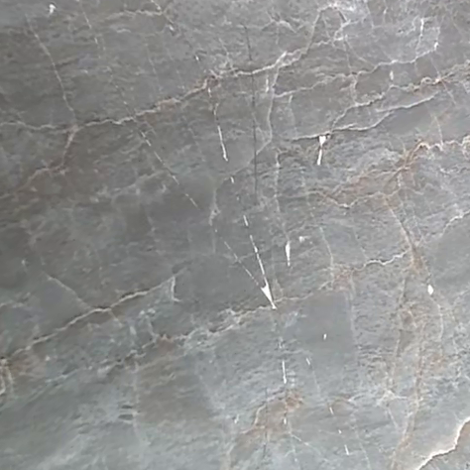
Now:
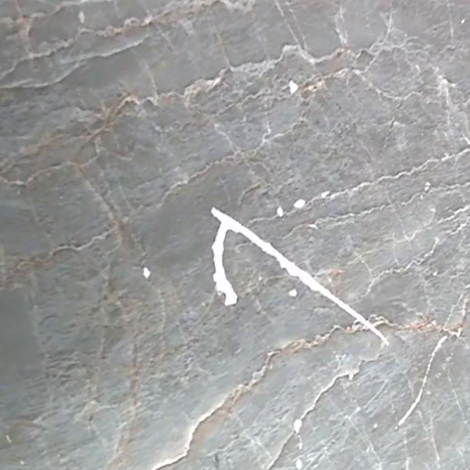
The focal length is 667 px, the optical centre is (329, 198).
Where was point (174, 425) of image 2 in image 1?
[446, 422]
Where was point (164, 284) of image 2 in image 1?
[442, 301]
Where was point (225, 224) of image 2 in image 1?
out of view
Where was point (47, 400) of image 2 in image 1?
[357, 384]
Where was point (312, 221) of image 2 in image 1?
out of view
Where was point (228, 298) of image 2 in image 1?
out of view
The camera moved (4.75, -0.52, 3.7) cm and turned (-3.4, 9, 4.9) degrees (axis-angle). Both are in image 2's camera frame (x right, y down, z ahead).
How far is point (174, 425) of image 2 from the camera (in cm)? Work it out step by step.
Same point in image 1: (446, 422)
Lens distortion: small, but non-square pixels can throw off triangulation
Estimated depth ~ 17.0 cm
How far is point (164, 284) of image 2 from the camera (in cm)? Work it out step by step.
Same point in image 1: (442, 301)
Lens distortion: small, but non-square pixels can throw off triangulation
Estimated depth ~ 17.5 cm
